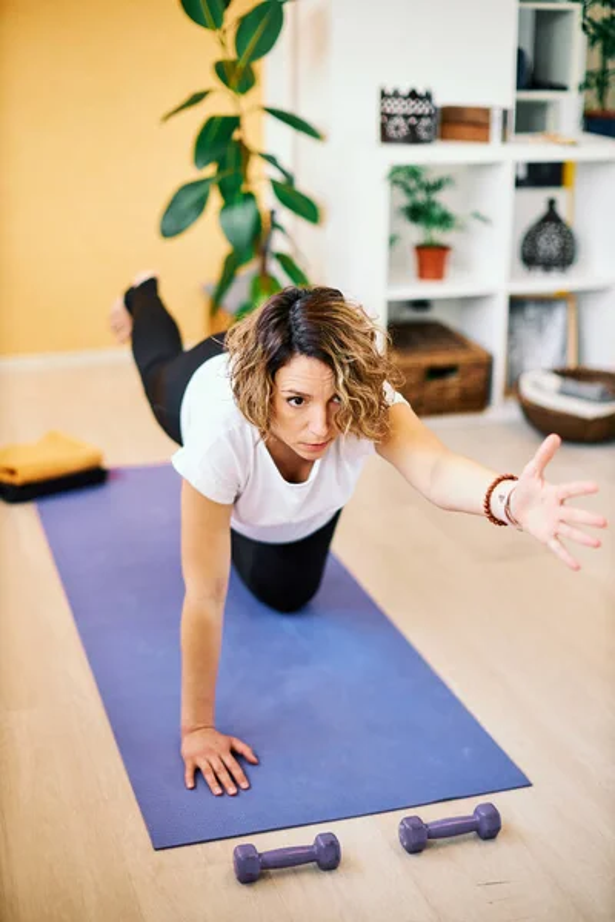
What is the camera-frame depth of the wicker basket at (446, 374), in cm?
353.7
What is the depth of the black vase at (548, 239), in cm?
305.3
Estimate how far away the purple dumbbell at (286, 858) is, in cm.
174.4
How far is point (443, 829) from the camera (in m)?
1.81
